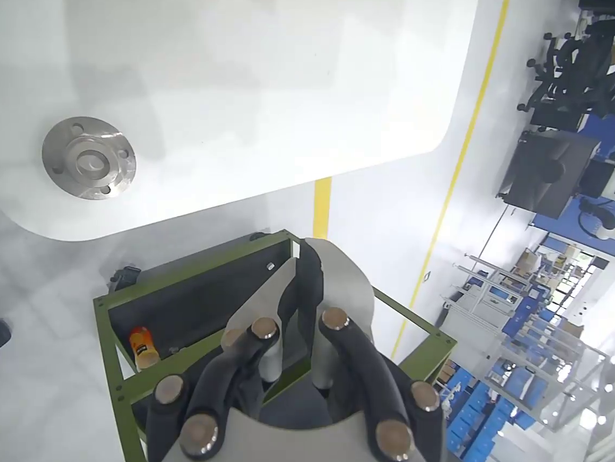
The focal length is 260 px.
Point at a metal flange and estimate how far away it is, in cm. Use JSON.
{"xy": [89, 158], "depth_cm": 18.2}
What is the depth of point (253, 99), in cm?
23.4
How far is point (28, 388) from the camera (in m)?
0.79
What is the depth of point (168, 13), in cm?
17.1
